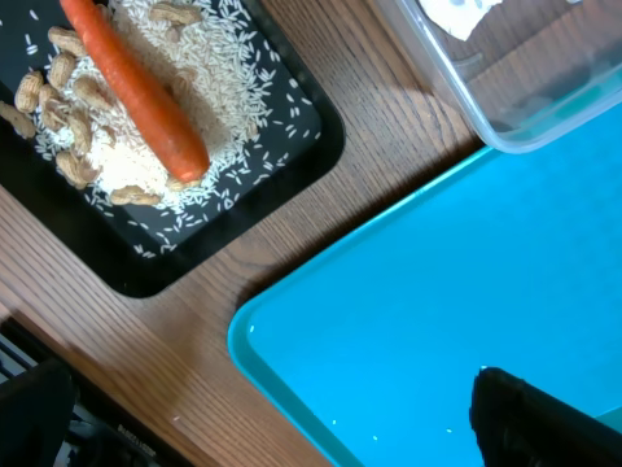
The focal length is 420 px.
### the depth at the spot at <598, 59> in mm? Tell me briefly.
273 millimetres or so.

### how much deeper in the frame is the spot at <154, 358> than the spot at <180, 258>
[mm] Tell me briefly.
50 millimetres behind.

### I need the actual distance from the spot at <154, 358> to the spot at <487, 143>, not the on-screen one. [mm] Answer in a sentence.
It's about 302 millimetres.

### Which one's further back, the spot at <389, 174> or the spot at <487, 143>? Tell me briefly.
Probably the spot at <389, 174>.

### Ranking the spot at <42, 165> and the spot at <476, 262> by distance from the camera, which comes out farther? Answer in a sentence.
I think the spot at <476, 262>.

